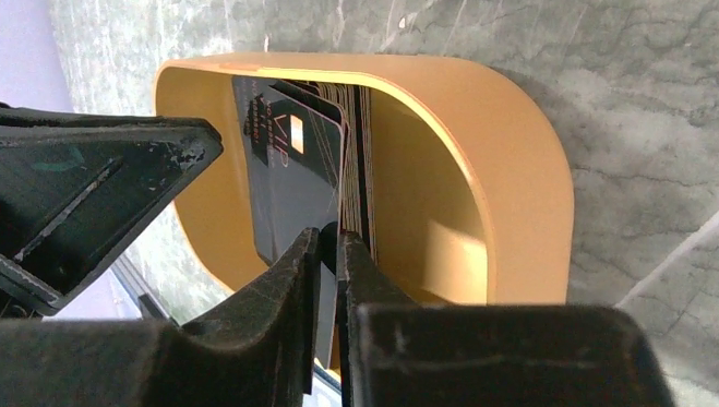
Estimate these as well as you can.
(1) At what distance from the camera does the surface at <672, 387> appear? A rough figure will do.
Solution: 5 in.
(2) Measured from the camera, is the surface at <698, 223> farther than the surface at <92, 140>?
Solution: No.
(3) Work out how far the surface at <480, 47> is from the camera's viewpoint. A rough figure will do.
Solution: 5 in.
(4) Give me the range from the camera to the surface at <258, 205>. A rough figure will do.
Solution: 8 in.
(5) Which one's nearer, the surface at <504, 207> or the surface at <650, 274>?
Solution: The surface at <504, 207>.
